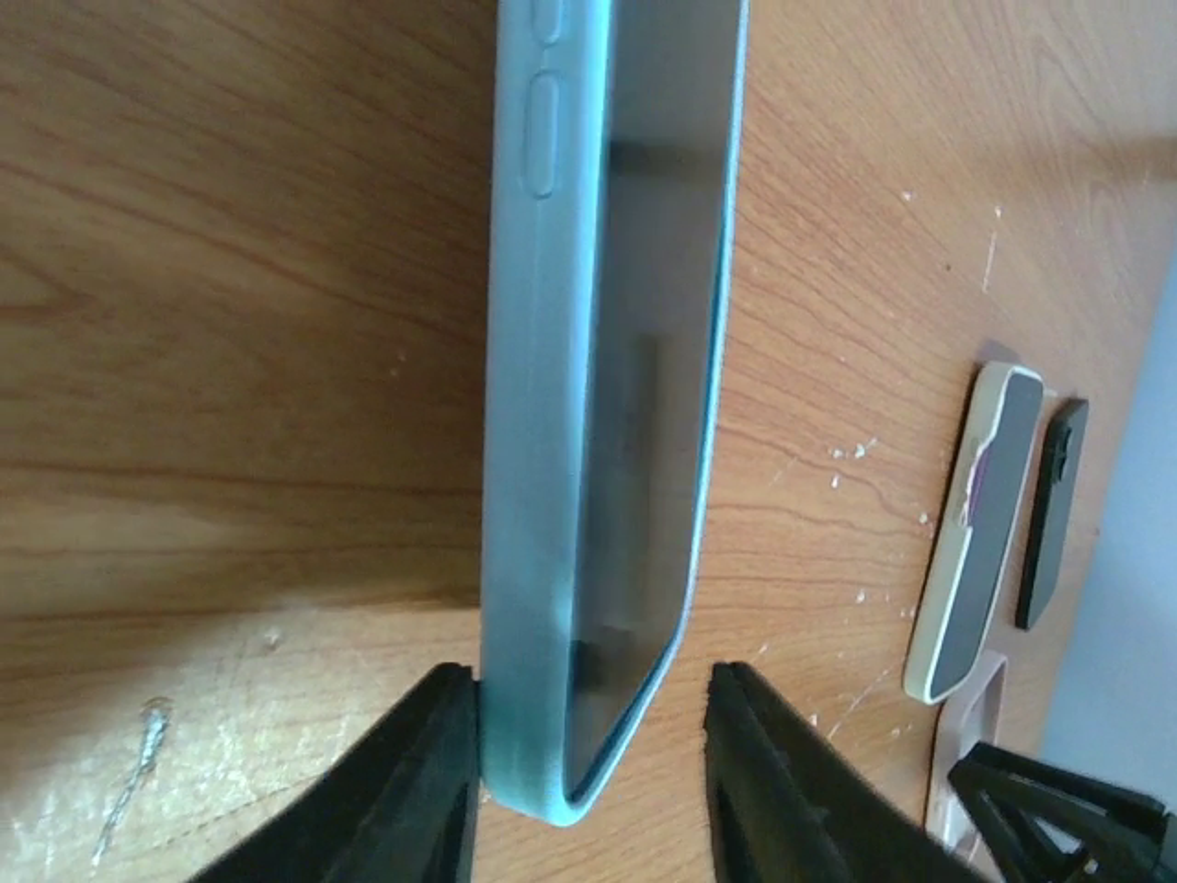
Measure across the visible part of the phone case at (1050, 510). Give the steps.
Real size ~ 15.1 cm
Edge pixels: (1030, 629), (1070, 400)
Apparent size = sqrt((1070 - 1030)**2 + (629 - 400)**2) = 232 px
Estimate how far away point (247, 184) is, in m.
0.086
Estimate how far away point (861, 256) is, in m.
0.204
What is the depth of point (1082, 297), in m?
0.417
